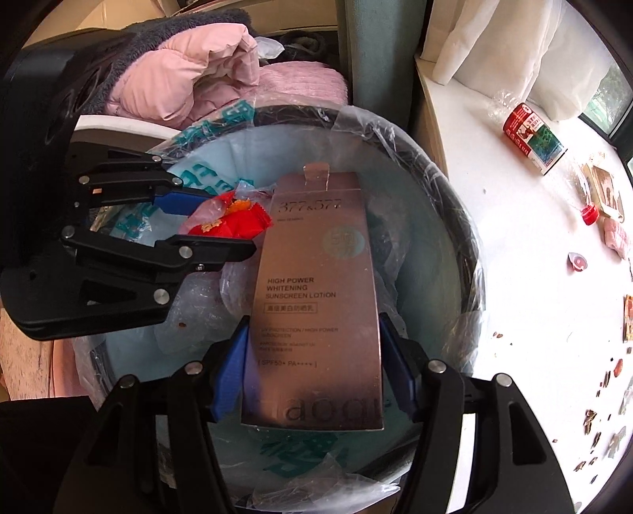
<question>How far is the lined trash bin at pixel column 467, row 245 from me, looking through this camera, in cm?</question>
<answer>9.7 centimeters, roughly.</answer>
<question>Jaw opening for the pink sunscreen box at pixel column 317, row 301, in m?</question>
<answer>Somewhere near 0.057 meters.</answer>
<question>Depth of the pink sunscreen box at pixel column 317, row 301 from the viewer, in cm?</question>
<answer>Close to 10.8 centimeters.</answer>
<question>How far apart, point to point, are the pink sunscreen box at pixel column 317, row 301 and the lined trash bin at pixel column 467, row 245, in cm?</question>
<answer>Straight line: 7.6 centimeters.</answer>
